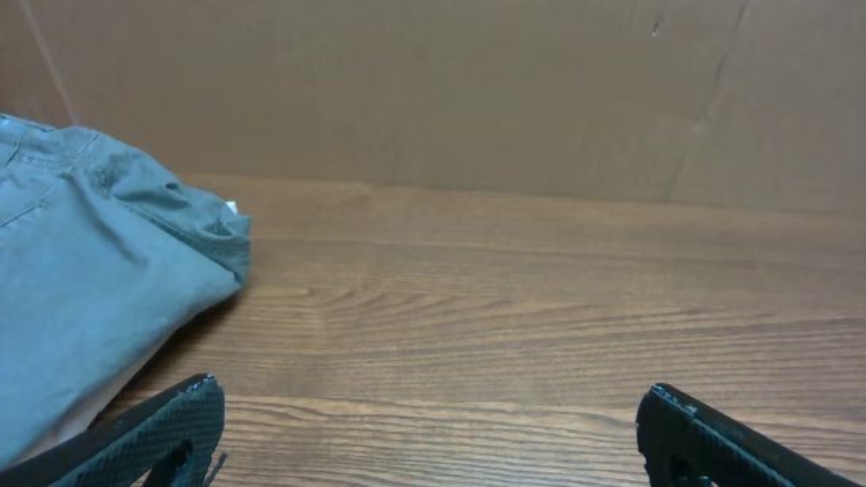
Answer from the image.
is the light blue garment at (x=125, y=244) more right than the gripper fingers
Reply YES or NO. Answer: NO
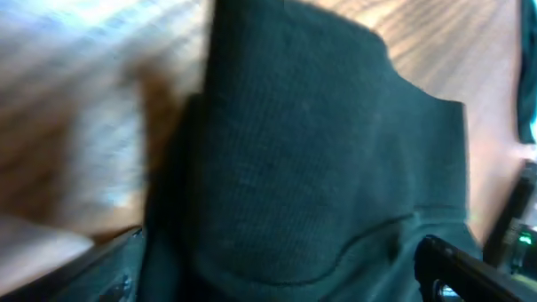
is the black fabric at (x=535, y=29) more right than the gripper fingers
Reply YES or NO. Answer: YES
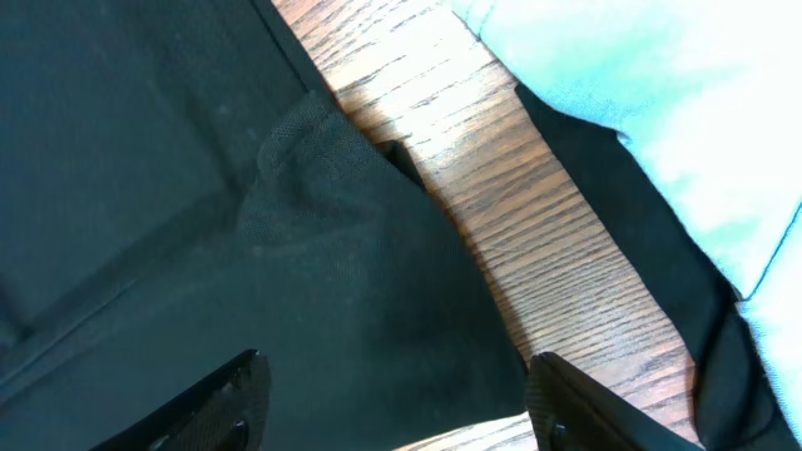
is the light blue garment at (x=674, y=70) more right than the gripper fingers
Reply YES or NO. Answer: YES
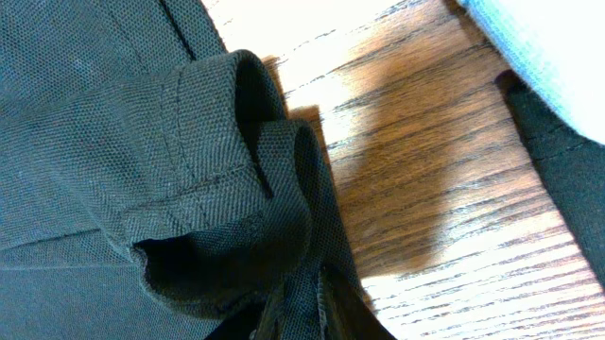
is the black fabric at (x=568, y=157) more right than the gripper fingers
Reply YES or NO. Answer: YES
